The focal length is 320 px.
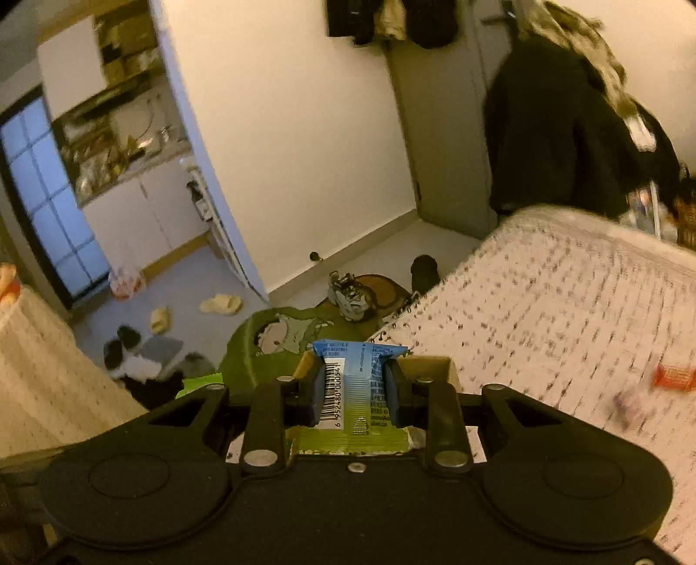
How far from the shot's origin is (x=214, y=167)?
1.05 m

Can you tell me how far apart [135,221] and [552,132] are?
2.37 meters

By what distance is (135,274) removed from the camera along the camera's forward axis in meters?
1.86

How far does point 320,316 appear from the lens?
1246 mm

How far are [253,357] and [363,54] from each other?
53.56 inches

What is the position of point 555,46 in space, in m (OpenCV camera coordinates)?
(0.394, -0.477, 0.418)

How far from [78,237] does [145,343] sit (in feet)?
5.08

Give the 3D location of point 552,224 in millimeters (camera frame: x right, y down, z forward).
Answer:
(373, -120, 533)

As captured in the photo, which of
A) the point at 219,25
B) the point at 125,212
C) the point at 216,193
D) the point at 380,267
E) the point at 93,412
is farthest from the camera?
the point at 125,212

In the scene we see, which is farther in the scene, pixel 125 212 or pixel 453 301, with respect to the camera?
pixel 125 212

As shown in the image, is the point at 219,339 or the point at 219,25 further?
the point at 219,339

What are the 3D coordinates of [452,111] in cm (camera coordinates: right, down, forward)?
(40.1, -74.0, 118.8)

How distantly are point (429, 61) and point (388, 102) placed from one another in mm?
305

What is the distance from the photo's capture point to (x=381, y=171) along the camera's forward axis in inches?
58.30

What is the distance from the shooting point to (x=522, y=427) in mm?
63

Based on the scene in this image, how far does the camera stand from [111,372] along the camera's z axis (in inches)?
49.42

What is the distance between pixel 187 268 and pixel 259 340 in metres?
1.11

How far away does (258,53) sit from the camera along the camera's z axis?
0.95 metres

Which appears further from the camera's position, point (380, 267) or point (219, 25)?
point (380, 267)

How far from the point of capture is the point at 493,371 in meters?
0.35

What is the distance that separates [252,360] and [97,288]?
7.040 feet

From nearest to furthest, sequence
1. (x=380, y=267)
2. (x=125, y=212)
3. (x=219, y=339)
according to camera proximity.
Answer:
(x=219, y=339)
(x=380, y=267)
(x=125, y=212)

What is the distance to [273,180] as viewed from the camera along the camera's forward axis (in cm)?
120.0
